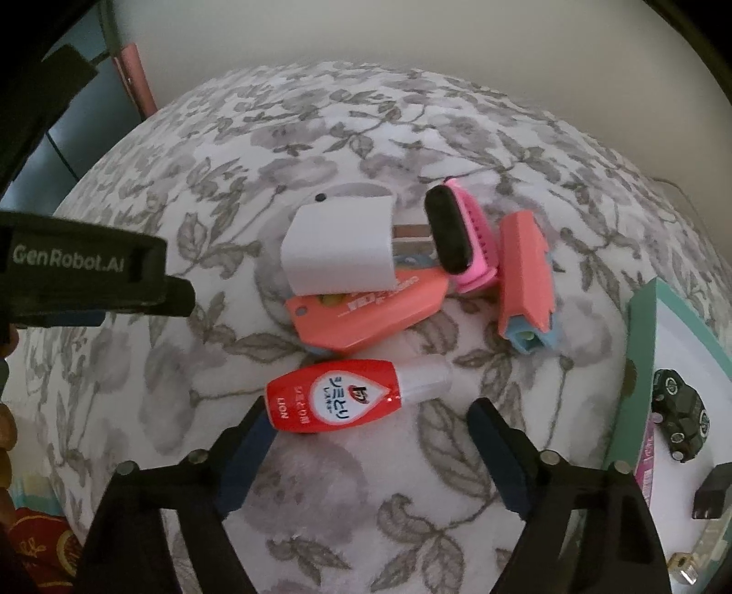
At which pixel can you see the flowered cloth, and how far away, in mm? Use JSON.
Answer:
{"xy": [320, 480], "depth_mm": 106}

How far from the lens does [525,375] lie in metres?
0.12

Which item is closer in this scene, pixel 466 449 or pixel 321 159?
pixel 466 449

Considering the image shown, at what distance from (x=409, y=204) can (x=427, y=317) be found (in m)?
0.08

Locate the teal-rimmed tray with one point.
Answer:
(641, 329)

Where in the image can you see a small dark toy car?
(682, 418)

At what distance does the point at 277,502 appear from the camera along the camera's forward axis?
0.10 metres

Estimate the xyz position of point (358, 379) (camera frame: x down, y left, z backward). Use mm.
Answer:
(21, 4, -102)

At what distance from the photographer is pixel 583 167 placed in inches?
7.62

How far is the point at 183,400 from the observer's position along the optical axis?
0.12 metres

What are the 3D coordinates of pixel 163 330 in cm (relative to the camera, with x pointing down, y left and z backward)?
(0.5, 12.6, -13.8)

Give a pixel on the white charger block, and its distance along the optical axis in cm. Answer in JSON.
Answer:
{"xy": [339, 249], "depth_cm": 9.7}

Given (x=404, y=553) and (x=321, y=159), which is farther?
(x=321, y=159)

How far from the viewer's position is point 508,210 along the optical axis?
0.16 meters

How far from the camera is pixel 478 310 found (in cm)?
13.5

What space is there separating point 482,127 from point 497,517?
1.014 feet

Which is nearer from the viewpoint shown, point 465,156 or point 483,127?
point 465,156

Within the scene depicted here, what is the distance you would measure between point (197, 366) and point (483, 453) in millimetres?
141

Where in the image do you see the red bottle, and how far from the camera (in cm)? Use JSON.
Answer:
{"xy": [341, 395], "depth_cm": 9.9}

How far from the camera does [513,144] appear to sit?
0.664 ft

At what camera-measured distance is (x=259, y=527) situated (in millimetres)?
95

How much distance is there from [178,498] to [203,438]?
0.07 m

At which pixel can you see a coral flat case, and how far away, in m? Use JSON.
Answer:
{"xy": [366, 311], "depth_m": 0.114}
